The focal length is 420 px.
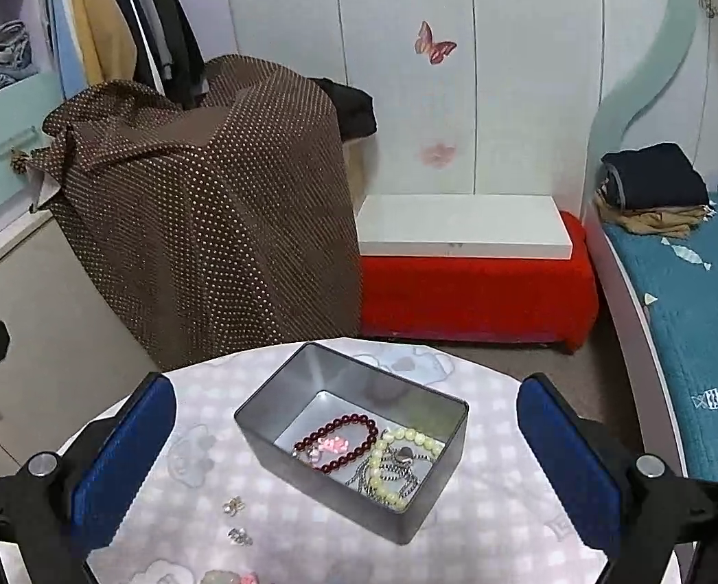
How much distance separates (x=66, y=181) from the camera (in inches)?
28.48

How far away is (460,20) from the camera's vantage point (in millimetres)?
1012

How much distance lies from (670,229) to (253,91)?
3.679 feet

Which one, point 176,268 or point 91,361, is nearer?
point 176,268

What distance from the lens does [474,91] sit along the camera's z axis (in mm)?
1141

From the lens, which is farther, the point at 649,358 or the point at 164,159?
the point at 649,358

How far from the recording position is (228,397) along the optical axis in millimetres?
392

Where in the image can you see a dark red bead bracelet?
(340,440)

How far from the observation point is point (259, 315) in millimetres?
745

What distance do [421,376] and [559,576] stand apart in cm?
22.0

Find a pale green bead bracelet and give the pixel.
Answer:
(399, 466)

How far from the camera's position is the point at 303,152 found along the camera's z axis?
83.7 cm

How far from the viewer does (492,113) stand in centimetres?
117.0

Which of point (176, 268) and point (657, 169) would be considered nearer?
point (176, 268)

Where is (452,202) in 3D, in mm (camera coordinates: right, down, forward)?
(299, -283, 1313)

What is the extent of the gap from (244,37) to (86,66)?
0.56 metres

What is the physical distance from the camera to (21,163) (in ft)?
2.22

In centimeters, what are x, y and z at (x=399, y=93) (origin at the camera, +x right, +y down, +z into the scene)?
(12.7, -60.6, 119.6)

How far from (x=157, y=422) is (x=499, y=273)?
1.09m
